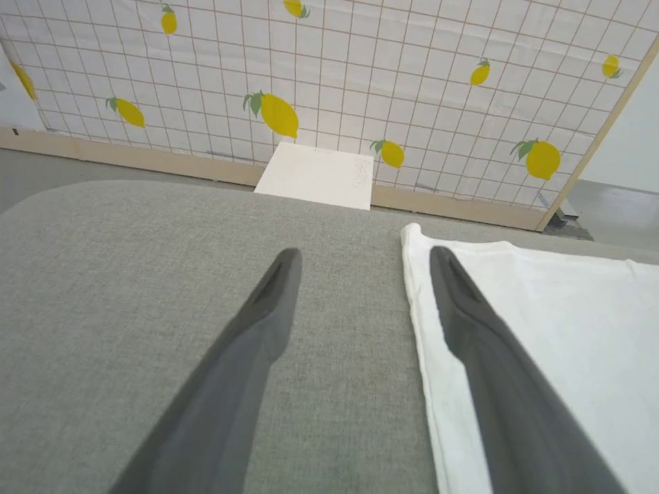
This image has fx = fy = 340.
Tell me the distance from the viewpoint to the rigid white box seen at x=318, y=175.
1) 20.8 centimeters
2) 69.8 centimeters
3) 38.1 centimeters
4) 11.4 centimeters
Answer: 2) 69.8 centimeters
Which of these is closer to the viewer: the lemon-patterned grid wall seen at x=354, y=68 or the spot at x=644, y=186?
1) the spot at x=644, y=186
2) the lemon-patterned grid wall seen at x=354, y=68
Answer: 2) the lemon-patterned grid wall seen at x=354, y=68
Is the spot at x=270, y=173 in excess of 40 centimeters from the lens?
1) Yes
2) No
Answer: 1) Yes
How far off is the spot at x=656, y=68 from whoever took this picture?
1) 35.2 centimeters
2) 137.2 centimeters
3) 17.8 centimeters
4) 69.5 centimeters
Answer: 4) 69.5 centimeters
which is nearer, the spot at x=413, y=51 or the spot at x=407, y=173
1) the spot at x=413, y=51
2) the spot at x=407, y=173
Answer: 1) the spot at x=413, y=51
